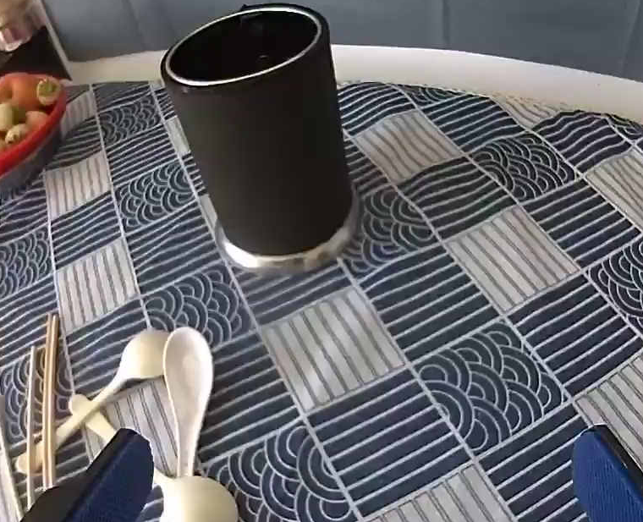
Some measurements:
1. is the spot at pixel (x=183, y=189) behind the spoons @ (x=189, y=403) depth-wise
Yes.
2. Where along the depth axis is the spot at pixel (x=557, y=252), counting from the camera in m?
0.360 m.
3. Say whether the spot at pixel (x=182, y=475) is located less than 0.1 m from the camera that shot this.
No.
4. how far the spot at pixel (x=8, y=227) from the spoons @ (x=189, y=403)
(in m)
0.311 m.
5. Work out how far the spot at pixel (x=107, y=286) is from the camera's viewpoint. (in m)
0.406 m.
